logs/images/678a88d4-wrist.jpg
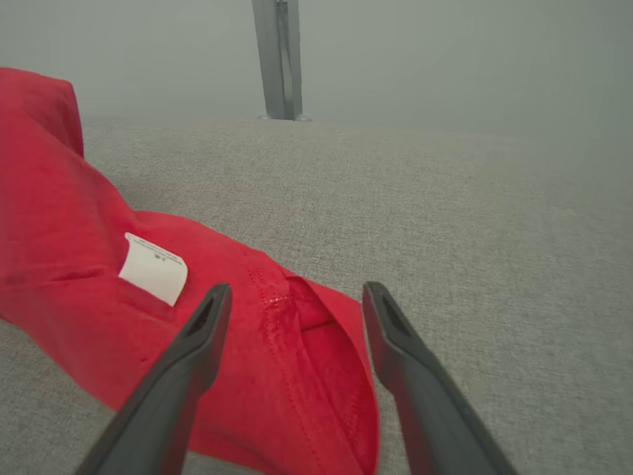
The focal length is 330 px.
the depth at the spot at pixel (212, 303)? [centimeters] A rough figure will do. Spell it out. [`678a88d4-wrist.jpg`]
nine centimetres
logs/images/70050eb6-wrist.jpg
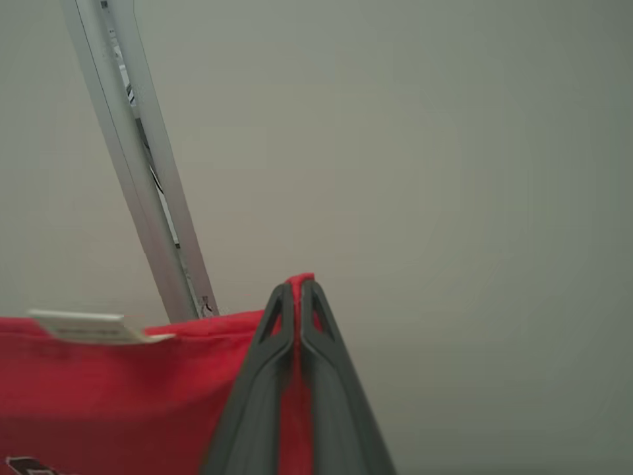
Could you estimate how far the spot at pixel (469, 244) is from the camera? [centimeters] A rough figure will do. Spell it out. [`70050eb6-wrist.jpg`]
thirty-six centimetres
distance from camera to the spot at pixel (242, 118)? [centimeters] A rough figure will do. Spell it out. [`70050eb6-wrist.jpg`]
thirty-four centimetres
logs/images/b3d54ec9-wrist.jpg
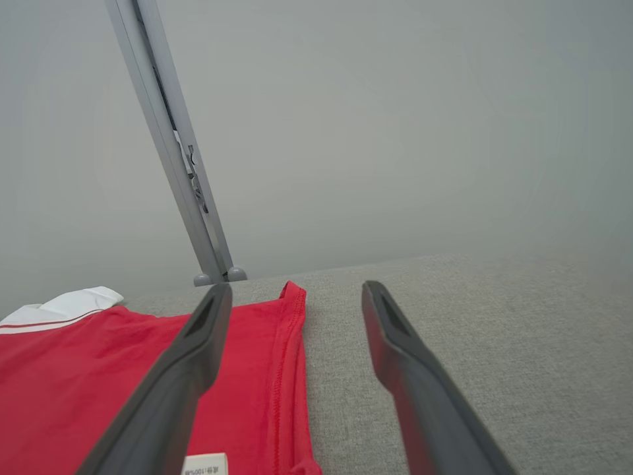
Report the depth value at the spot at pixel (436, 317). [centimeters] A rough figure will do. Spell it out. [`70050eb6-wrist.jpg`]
thirty-nine centimetres
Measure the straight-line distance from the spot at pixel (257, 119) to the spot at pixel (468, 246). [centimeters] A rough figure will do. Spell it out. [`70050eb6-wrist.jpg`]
twenty-six centimetres
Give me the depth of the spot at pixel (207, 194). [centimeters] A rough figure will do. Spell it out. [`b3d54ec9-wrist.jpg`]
sixty-four centimetres
